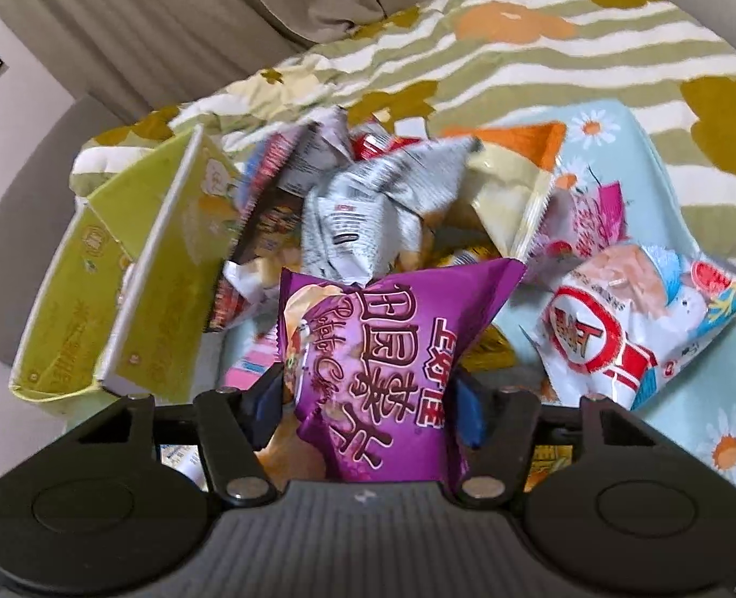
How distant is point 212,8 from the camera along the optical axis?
3.510 ft

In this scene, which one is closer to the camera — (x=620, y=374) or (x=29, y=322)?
(x=620, y=374)

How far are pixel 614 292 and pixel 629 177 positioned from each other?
162 millimetres

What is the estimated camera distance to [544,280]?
0.257m

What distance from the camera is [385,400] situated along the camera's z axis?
0.374 feet

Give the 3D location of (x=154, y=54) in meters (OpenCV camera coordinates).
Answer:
(-0.847, -0.955, 1.200)

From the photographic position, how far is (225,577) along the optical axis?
0.128 feet

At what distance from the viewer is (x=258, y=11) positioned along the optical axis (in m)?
1.101

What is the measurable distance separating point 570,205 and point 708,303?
0.116m

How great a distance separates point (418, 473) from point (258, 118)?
1081 millimetres

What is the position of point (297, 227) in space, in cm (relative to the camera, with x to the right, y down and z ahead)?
(-4.8, -4.8, 26.8)

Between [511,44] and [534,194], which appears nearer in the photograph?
[534,194]

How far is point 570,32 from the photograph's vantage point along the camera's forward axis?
2.091 feet

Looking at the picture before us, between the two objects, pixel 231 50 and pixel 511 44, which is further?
pixel 231 50

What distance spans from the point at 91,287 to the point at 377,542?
0.565 meters

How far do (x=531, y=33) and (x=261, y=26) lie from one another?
98.7 centimetres

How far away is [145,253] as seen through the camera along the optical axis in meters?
0.290

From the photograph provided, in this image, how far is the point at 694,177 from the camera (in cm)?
40.0

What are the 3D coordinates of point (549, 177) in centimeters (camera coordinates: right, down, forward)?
(11.4, -7.5, 22.6)

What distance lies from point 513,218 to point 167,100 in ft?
5.546

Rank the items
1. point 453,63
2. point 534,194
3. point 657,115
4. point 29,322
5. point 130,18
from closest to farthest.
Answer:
point 534,194
point 29,322
point 657,115
point 453,63
point 130,18

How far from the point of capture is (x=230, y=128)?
99.1cm

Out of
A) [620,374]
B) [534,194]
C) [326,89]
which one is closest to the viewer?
[620,374]
